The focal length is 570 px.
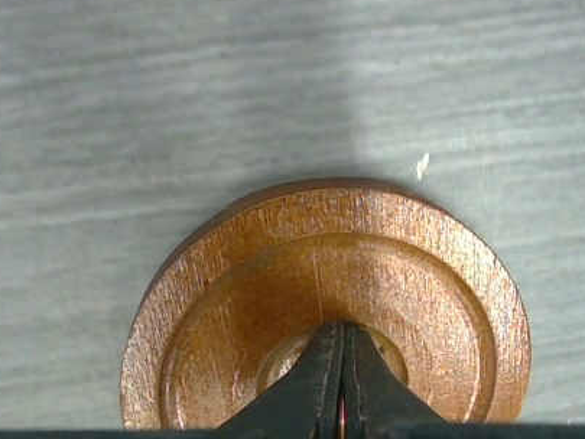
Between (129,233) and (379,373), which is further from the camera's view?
(129,233)

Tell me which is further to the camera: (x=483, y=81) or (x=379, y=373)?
(x=483, y=81)

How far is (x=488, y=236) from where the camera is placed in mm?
149

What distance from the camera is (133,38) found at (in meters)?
0.129

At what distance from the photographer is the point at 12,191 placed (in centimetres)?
13.5

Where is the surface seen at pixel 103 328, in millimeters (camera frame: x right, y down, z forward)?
(-48, 28, 146)

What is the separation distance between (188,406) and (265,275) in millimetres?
42

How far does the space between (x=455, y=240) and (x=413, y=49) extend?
46 millimetres

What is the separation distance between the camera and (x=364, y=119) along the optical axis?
0.137m

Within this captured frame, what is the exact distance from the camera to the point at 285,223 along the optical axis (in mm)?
133

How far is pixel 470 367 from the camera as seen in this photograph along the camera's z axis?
0.147 metres

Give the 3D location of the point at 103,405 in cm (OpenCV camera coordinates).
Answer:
(-5.0, 4.9, 15.2)

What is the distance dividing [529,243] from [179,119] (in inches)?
3.80

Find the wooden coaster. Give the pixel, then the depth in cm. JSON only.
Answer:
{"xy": [327, 289], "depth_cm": 13.9}

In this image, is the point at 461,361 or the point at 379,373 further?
the point at 461,361

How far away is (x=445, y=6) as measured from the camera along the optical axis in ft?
0.433

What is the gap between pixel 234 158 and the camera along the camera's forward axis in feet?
0.450

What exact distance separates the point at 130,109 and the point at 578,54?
0.355 ft
